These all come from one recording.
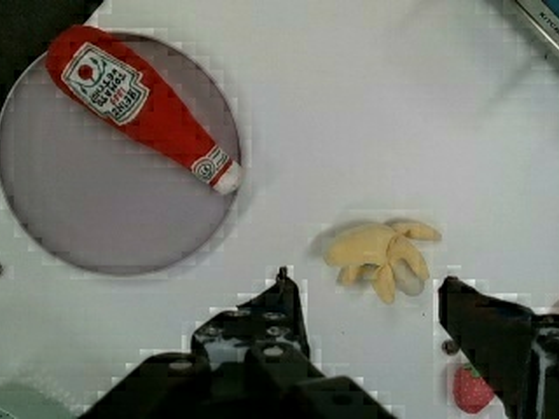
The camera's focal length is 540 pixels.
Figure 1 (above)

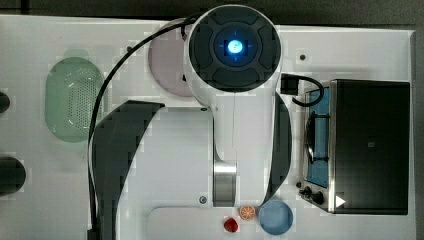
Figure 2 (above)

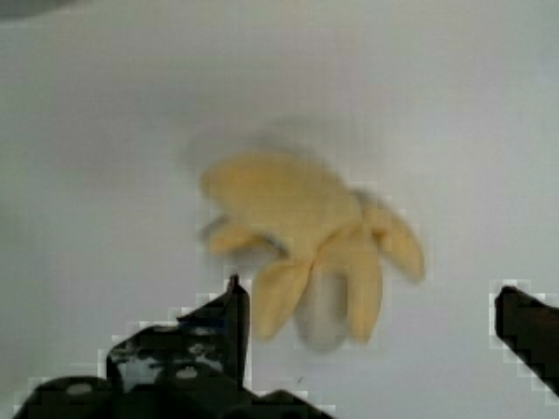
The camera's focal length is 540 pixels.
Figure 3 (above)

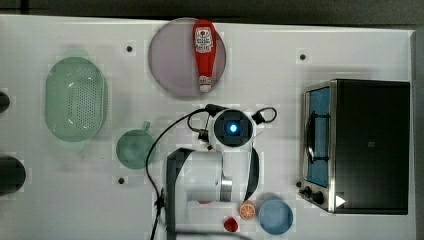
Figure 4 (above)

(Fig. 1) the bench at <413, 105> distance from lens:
0.559 metres
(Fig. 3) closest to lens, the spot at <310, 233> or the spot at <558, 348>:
the spot at <558, 348>
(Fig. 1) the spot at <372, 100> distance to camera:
0.556 metres
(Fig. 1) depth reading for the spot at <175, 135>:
0.491 metres
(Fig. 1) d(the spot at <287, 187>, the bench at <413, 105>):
0.155 metres
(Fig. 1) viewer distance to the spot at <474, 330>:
0.156 metres
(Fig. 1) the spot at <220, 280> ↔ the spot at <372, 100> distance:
0.241 metres
